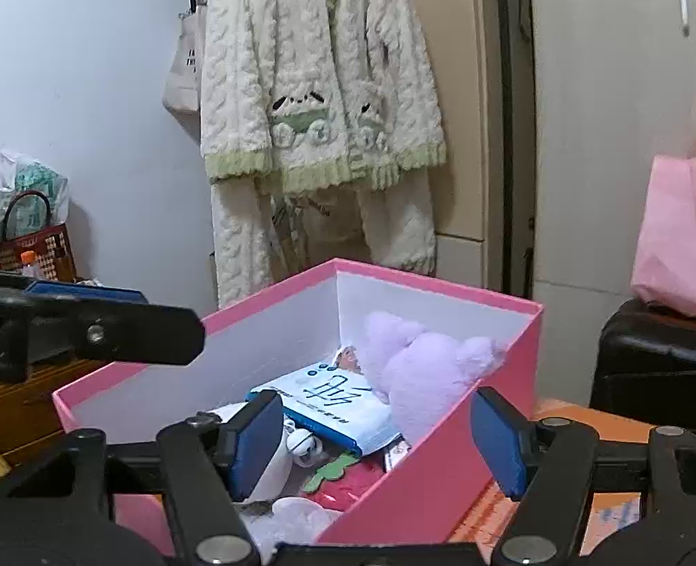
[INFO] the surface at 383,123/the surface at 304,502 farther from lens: The surface at 383,123
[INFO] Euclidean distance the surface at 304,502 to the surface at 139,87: 1393 mm
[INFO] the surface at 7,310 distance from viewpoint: 101 mm
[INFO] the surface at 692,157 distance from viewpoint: 790 mm
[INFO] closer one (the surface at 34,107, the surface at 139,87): The surface at 34,107
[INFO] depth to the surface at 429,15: 1137 mm
